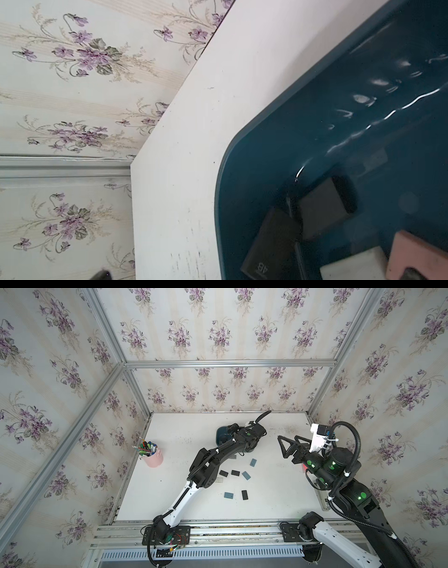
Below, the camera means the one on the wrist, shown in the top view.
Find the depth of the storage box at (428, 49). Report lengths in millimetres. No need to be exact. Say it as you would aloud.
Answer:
One hundred twenty millimetres
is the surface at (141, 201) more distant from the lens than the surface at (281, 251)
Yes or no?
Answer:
Yes
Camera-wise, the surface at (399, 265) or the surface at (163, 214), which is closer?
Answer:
The surface at (399, 265)
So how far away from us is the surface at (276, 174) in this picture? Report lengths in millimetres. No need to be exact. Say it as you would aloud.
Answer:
Two hundred eleven millimetres
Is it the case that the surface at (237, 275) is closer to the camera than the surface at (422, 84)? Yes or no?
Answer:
No
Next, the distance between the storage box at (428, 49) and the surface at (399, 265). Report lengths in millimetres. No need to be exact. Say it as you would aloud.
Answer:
One hundred two millimetres
